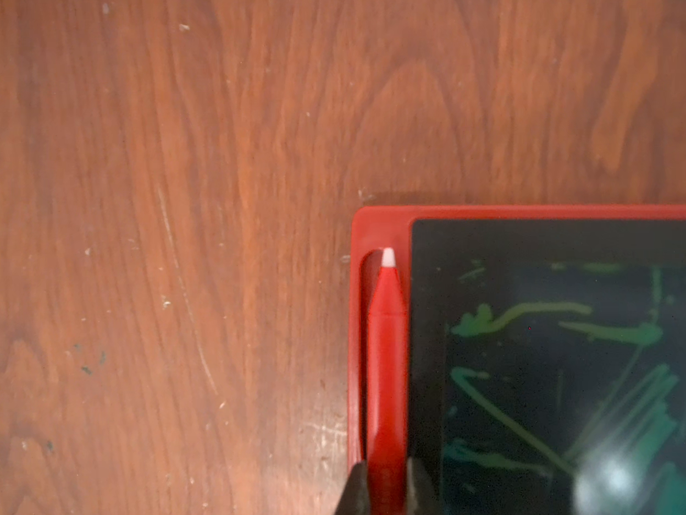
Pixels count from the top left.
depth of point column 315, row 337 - 4 inches
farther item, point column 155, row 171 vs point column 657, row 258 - Point column 155, row 171
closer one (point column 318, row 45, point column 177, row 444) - Point column 318, row 45
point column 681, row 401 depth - 3 inches
